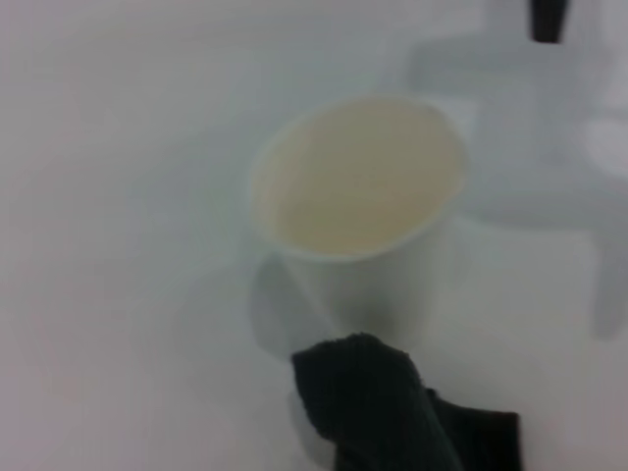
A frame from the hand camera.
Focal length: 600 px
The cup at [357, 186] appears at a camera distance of 23.6 cm.
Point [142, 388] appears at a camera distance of 25.5 cm.
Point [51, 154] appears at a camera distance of 37.1 cm.
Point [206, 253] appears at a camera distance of 29.3 cm.
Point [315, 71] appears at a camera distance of 36.2 cm.
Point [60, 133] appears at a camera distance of 38.2 cm.
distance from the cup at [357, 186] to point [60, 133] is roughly 23.3 cm
